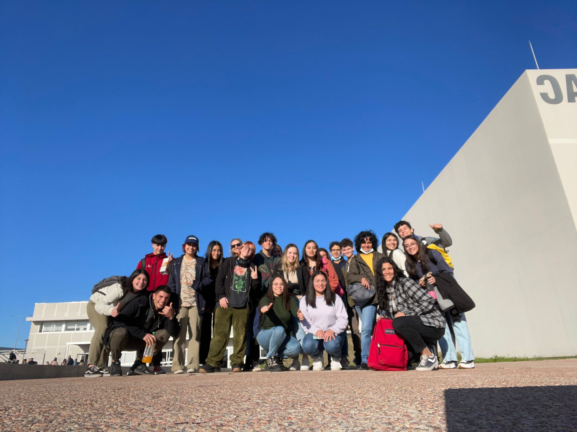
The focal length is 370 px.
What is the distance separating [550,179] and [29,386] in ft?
25.8

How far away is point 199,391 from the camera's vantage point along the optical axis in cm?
211

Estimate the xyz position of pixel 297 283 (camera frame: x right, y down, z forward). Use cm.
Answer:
(11, 85, 459)

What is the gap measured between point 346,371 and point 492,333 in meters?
6.72

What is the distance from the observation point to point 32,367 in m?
6.71

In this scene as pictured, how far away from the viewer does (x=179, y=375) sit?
400cm

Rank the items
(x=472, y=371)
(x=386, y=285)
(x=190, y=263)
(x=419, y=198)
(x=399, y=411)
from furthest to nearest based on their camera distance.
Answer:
(x=419, y=198), (x=190, y=263), (x=386, y=285), (x=472, y=371), (x=399, y=411)

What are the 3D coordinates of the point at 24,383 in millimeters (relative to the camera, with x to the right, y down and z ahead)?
(-2348, 1494, 3246)

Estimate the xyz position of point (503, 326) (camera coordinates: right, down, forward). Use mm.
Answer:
(4904, 2530, 8312)

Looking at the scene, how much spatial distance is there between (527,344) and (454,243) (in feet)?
11.5

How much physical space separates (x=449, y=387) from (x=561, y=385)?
65 cm

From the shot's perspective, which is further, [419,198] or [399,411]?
[419,198]

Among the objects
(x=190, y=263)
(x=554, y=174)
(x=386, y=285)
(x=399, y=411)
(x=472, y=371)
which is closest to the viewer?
(x=399, y=411)

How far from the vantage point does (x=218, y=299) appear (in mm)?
4578

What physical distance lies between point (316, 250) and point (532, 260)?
16.4ft

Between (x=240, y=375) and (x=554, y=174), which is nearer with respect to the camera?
(x=240, y=375)

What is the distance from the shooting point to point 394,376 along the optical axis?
280cm

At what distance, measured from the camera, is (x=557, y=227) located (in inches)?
253

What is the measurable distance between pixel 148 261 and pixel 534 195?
22.9ft

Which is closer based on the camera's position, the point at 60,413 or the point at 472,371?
the point at 60,413

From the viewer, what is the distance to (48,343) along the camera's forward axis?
33688mm

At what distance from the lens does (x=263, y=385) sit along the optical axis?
2.31 m

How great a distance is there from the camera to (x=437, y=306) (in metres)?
3.86
